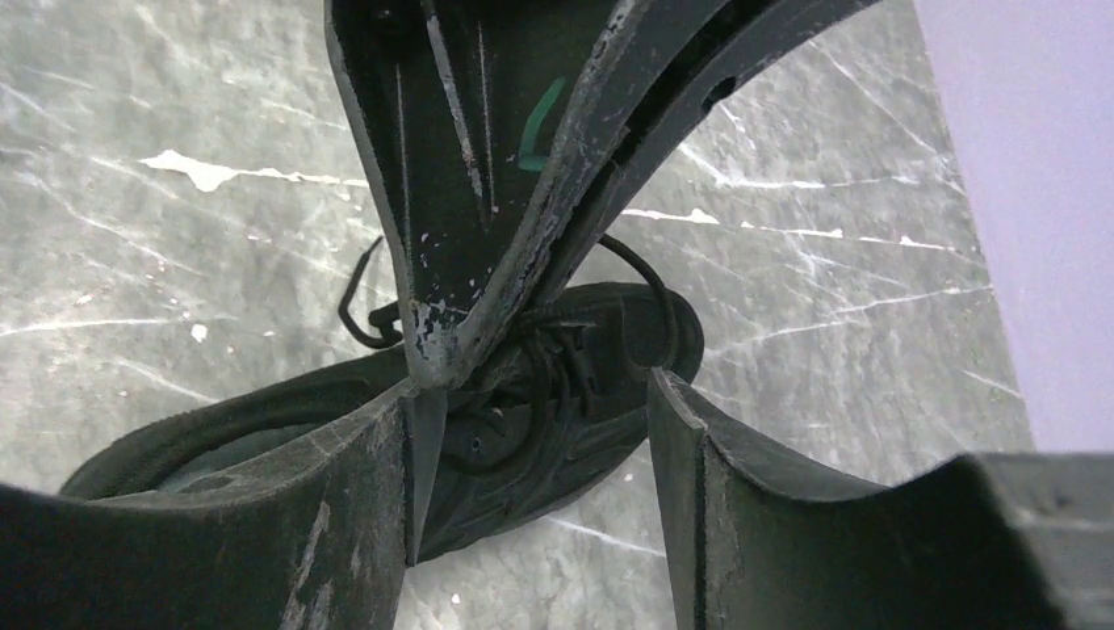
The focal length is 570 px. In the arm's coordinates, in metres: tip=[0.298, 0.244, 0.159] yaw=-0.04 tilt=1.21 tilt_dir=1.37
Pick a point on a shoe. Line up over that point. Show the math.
Shoe: at (547, 410)
Spot straight below the gripper: (440, 435)
Offset right in the image ~ 0.028 m
Offset up in the image ~ 0.004 m
Image right, in the arm's axes = (cos(yaw), sin(yaw)) = (cos(-0.04), sin(-0.04)) = (0.999, -0.040)
Image up, in the arm's axes = (-sin(yaw), cos(yaw)) = (0.040, 0.999)
Move = offset right * image right + offset up * image up = 0.028 * (0.999, -0.040) + 0.004 * (0.040, 0.999) = (0.028, 0.003) m
Target = tip + move = (0.298, 0.244) + (0.028, 0.003) = (0.326, 0.247) m
Length of the move = sqrt(0.028**2 + 0.003**2) = 0.028 m
Lined up to begin with (within 0.02 m)? 0.028 >= 0.02, so no
